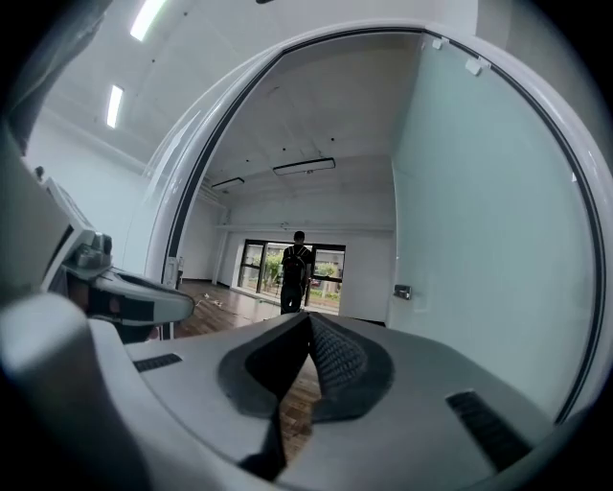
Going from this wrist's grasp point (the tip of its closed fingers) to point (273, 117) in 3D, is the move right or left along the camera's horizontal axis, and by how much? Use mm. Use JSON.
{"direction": "left", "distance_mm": 554}

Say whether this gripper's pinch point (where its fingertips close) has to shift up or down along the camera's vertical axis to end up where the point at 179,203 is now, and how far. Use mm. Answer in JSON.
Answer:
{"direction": "up", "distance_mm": 146}

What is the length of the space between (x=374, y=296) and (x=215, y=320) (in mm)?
3048

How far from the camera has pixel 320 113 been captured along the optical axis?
175.0 cm

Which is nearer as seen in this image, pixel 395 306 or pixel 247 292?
pixel 395 306

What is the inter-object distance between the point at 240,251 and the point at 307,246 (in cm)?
229.5

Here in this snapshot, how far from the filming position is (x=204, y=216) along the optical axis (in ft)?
13.478

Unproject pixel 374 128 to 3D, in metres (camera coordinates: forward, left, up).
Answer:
(1.800, -1.051, 1.782)

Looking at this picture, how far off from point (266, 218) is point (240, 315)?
8.778ft

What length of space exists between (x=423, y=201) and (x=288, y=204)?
3.548 meters

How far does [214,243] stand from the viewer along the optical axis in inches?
176.92

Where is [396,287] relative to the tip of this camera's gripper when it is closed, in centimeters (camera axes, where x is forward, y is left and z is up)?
(67.4, -54.4, -21.9)

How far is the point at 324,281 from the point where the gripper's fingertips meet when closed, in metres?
3.537

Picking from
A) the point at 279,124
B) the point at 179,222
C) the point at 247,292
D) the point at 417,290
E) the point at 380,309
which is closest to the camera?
the point at 179,222

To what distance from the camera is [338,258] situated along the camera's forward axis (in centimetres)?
343.2

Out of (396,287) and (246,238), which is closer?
(396,287)

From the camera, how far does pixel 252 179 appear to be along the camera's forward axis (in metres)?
3.591

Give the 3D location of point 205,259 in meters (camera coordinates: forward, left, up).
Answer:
(4.197, 3.399, -0.557)

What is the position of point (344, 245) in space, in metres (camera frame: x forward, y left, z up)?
(3.296, -0.847, -0.055)

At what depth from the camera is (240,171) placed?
324.5cm

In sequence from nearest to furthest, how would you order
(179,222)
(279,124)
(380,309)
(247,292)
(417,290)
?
(179,222) → (417,290) → (279,124) → (380,309) → (247,292)

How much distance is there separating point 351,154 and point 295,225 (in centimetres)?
193.4

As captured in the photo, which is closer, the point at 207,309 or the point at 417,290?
the point at 417,290

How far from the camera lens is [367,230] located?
298.1 cm

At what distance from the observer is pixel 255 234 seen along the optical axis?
4.349m

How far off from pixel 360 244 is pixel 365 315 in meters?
1.605

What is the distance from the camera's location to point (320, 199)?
3.535 metres
